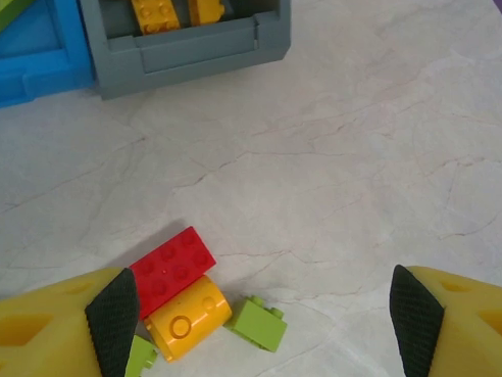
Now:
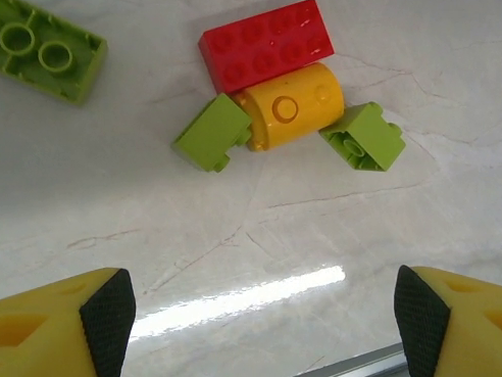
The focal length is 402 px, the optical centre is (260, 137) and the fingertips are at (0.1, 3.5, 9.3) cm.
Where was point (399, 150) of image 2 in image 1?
[282, 331]
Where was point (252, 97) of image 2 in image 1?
[153, 323]
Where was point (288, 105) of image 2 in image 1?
[180, 324]
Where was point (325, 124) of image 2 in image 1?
[220, 324]
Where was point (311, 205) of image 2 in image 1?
out of view
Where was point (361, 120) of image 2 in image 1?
[244, 316]
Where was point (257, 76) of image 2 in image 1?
[157, 301]
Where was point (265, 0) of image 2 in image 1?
[158, 231]
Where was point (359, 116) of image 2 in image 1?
[242, 313]
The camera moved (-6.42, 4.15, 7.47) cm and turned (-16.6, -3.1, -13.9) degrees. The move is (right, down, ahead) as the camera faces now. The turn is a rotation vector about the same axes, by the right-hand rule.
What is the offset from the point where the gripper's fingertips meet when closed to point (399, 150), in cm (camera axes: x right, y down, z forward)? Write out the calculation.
Match in image 1: (282, 331)
Lens distortion: small
With the camera's turn undone = (282, 331) rotated by (16.6, 3.1, 13.9) degrees = (271, 205)
Disparity in x = 271 - 399 = -128 px
Pixels from centre = 271 - 260 = 11 px
Depth = (focal length · move right - pixels from centre · move ahead) / disparity = (402 · (-6.42) - 11 · 7.47) / (-128) = (-2580.84 - 82.17) / (-128) = -2663.01 / (-128) = 20.8 cm
Right of the camera = (x - centre x) · depth / focal length = (399 - 260) · 20.8 / 402 = 7.2 cm
Down from the camera = (y - centre y) · depth / focal length = (150 - 137) · 20.8 / 402 = 0.7 cm
Offset = (right, down, depth) - fingertips = (7.2, 0.7, 20.8) - (0.1, 3.5, 9.3) = (7.1, -2.8, 11.5) cm
Between the fingers? no
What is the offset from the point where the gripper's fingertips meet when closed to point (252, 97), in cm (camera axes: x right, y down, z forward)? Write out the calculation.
Match in image 1: (153, 323)
Lens distortion: small
With the camera's turn undone = (153, 323) rotated by (16.6, 3.1, 13.9) degrees = (159, 170)
Disparity in x = 159 - 252 = -93 px
Pixels from centre = 159 - 260 = -101 px
Depth = (focal length · move right - pixels from centre · move ahead) / disparity = (402 · (-6.42) - (-101) · 7.47) / (-93) = (-2580.84 - (-754.47)) / (-93) = -1826.37 / (-93) = 19.6 cm
Right of the camera = (x - centre x) · depth / focal length = (252 - 260) · 19.6 / 402 = -0.4 cm
Down from the camera = (y - centre y) · depth / focal length = (97 - 137) · 19.6 / 402 = -2.0 cm
Offset = (right, down, depth) - fingertips = (-0.4, -2.0, 19.6) - (0.1, 3.5, 9.3) = (-0.5, -5.5, 10.3) cm
Between the fingers? no
